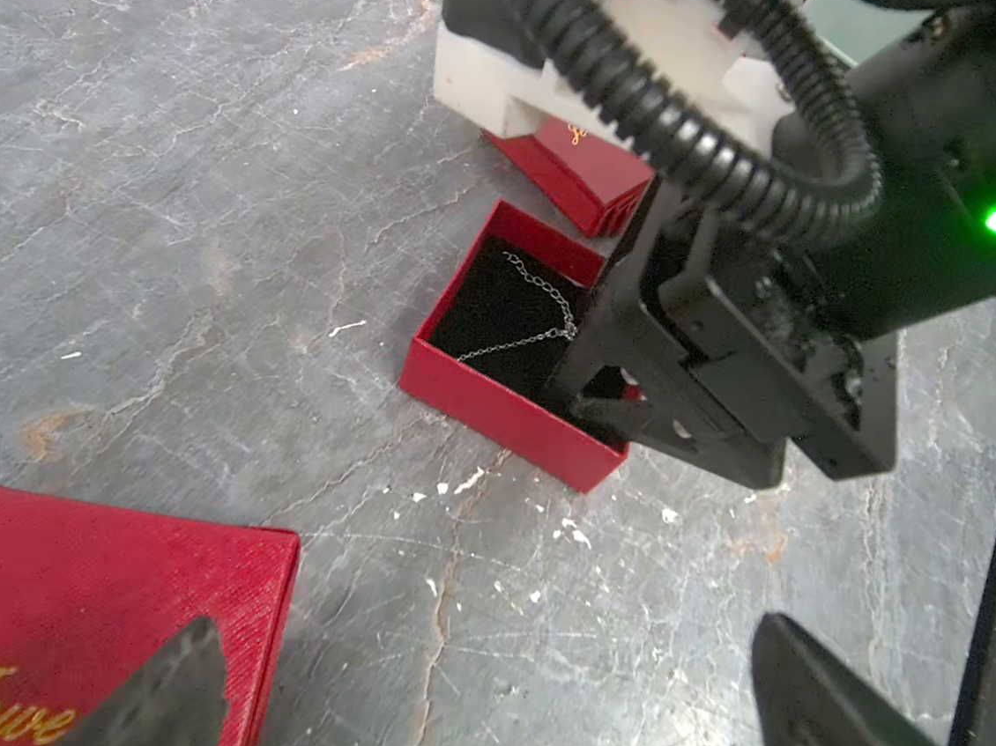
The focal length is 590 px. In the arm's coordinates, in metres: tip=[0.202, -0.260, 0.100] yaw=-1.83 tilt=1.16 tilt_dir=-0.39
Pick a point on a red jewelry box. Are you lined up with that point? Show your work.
Red jewelry box: pixel (42, 592)
Going straight down, the gripper lands at: (392, 711)
Gap right in the picture ~ -0.085 m
Gap up in the picture ~ 0.015 m
Picture right, in the arm's axes = (cos(yaw), sin(yaw)) = (cos(-1.83), sin(-1.83)) = (-0.256, -0.967)
Picture up, in the arm's axes = (-sin(yaw), cos(yaw)) = (0.967, -0.256)
Move = gap right * picture right + gap up * picture up = -0.085 * (-0.256, -0.967) + 0.015 * (0.967, -0.256) = (0.036, 0.078) m
New position = tip + move = (0.202, -0.260) + (0.036, 0.078) = (0.238, -0.182) m
Length of the move = sqrt(0.036**2 + 0.078**2) = 0.086 m
Lined up (within 0.02 m)? 0.086 >= 0.02, so no
